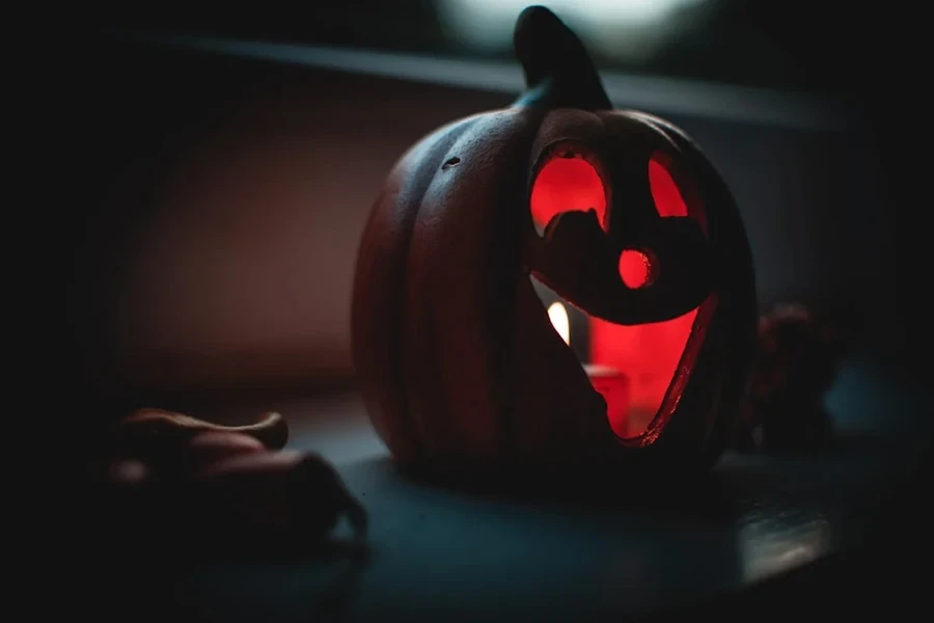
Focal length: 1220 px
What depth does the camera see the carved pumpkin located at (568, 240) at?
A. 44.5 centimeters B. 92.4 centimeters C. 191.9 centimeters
A. 44.5 centimeters
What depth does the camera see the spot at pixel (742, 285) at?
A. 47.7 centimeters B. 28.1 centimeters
A. 47.7 centimeters
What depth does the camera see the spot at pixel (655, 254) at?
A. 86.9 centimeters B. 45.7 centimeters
B. 45.7 centimeters
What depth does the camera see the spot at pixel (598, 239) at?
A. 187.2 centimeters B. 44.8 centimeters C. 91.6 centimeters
B. 44.8 centimeters
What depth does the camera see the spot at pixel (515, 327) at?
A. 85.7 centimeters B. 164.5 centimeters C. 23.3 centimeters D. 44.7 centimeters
D. 44.7 centimeters
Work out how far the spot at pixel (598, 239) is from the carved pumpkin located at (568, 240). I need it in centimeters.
1.1 centimeters
